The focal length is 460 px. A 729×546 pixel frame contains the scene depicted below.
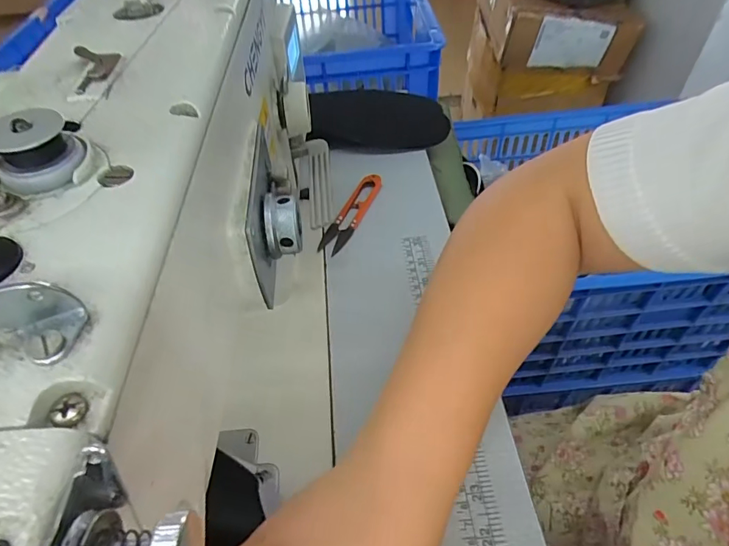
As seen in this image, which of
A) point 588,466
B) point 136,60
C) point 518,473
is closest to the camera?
point 136,60

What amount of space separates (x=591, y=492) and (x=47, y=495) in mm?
465

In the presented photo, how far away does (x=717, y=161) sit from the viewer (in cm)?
22.3

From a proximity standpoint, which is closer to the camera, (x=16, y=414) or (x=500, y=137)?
(x=16, y=414)

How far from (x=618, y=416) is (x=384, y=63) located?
1.639ft

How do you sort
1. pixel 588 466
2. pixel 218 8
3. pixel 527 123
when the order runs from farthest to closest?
pixel 527 123, pixel 588 466, pixel 218 8

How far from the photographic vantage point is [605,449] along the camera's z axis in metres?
0.46

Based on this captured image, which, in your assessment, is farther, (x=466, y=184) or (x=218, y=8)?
(x=466, y=184)

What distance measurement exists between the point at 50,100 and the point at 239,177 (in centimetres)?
9.0

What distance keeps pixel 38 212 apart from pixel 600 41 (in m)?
1.51

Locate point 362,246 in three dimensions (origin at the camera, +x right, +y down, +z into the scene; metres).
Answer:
(-0.002, -0.025, 0.449)

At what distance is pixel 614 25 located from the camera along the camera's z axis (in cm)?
123.8

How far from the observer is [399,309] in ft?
1.33

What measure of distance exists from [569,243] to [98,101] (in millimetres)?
251

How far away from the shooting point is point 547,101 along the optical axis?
1404 mm

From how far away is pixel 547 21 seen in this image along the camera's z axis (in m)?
1.23

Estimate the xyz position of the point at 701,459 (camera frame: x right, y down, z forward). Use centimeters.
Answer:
(18.5, 10.3, 25.6)

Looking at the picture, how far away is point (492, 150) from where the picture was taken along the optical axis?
0.87 metres

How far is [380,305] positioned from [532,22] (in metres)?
1.20

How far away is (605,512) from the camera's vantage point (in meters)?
0.40

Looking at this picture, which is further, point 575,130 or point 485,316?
point 575,130

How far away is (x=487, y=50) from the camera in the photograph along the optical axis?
1.42 metres

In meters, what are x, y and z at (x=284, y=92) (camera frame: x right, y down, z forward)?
(-0.061, -0.138, 0.353)
